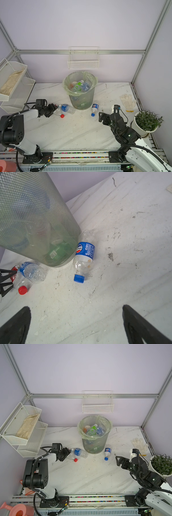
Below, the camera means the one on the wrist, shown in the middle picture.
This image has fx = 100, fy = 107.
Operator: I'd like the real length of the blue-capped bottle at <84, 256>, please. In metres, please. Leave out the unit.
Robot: 0.158
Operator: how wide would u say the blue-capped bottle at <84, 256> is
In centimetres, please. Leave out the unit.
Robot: 5.4
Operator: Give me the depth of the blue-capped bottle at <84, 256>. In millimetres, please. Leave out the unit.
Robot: 282
